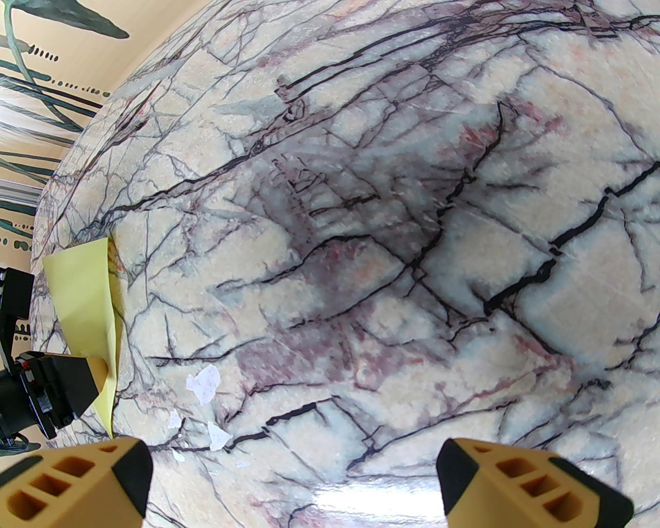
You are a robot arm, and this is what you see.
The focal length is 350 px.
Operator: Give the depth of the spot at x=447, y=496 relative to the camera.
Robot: Along the camera's viewing axis, the spot at x=447, y=496 is 78 mm out.
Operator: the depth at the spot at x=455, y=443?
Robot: Measured from the camera, the spot at x=455, y=443 is 80 mm away.
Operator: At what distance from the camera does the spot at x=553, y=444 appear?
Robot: The spot at x=553, y=444 appears at a camera distance of 96 mm.
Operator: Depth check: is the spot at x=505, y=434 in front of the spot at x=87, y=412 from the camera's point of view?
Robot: yes
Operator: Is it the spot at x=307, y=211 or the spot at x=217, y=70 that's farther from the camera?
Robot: Between the spot at x=307, y=211 and the spot at x=217, y=70, the more distant from the lens is the spot at x=217, y=70.
